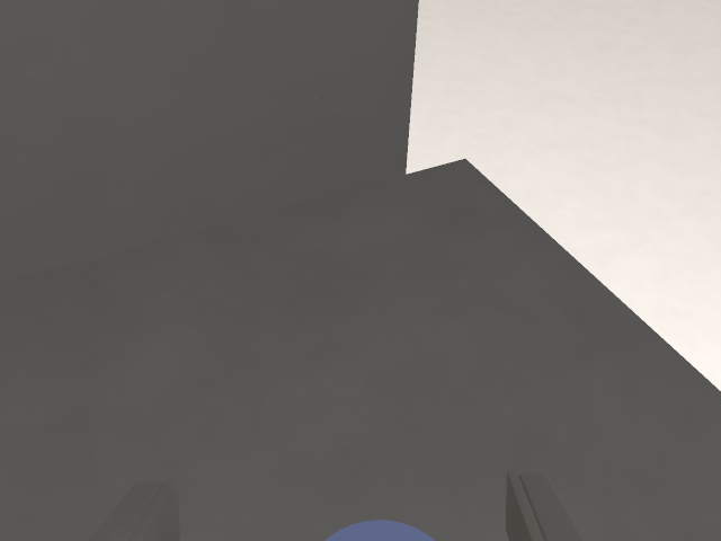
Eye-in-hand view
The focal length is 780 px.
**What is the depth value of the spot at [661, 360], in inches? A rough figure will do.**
about 16 in

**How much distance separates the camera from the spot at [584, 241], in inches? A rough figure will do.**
about 72 in

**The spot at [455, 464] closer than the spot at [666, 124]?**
yes

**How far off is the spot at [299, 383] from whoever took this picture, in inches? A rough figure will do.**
about 15 in

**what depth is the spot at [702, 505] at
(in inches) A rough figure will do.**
about 13 in

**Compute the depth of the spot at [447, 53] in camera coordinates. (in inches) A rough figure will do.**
about 101 in

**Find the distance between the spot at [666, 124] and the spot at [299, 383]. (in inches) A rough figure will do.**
about 85 in

